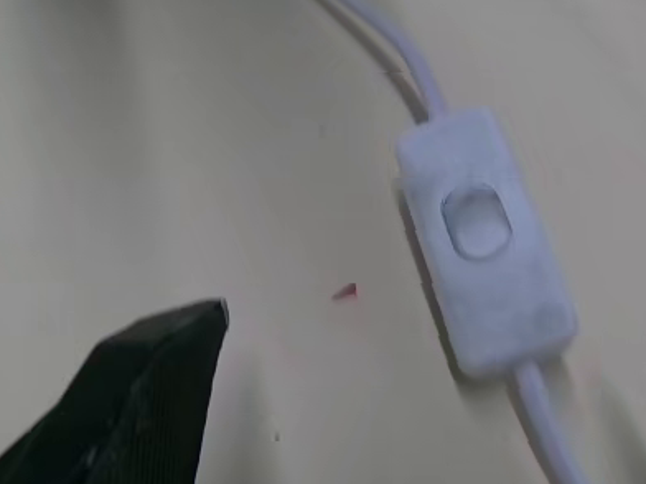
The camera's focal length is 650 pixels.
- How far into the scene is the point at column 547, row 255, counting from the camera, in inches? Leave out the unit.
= 5.1
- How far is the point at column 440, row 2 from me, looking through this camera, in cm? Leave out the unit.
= 19.4
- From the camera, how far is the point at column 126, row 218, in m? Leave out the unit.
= 0.146
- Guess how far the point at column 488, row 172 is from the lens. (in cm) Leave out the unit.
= 13.9
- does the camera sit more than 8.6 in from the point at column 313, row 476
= No.
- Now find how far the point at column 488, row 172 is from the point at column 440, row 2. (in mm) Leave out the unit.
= 79
